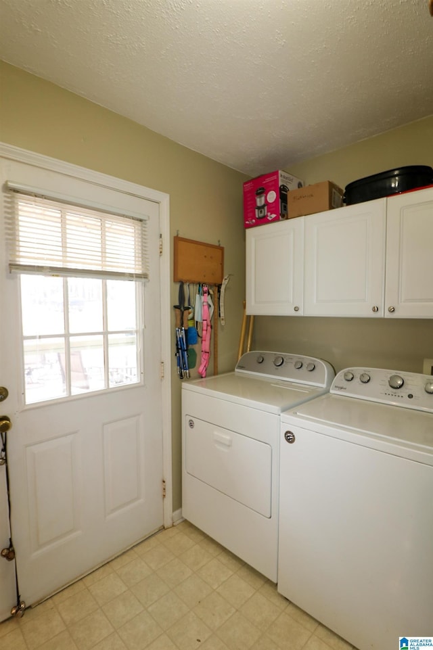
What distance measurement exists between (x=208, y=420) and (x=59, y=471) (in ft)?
2.64

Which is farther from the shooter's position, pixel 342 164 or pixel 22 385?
pixel 342 164

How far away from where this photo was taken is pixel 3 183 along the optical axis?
52.3 inches

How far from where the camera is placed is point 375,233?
1.58 meters

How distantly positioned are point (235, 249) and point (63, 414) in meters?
1.59

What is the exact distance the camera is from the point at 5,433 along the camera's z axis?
1.38 meters

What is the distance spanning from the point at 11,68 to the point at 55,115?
209 mm

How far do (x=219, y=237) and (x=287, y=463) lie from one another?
153cm

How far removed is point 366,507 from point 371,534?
103 millimetres

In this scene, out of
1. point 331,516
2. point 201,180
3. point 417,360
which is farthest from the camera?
point 201,180

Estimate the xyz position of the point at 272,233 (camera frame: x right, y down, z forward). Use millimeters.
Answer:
(365, -595, 2018)

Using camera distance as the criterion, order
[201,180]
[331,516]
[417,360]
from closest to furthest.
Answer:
1. [331,516]
2. [417,360]
3. [201,180]

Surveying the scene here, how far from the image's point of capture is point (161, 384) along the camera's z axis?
77.5 inches

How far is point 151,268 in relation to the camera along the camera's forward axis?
186 centimetres

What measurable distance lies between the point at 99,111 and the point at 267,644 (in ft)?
8.49

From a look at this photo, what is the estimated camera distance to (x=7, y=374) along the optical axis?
1.37m

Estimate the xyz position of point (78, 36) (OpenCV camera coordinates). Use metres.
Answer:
(-0.52, -1.10, 1.19)

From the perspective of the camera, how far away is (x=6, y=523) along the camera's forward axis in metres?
1.39

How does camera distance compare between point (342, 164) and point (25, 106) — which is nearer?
point (25, 106)

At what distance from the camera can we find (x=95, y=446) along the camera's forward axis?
1684mm

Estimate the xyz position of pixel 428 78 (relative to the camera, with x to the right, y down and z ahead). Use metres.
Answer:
(0.95, -1.11, 1.40)

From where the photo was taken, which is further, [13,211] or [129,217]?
[129,217]

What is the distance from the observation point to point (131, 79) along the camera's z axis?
4.61 feet
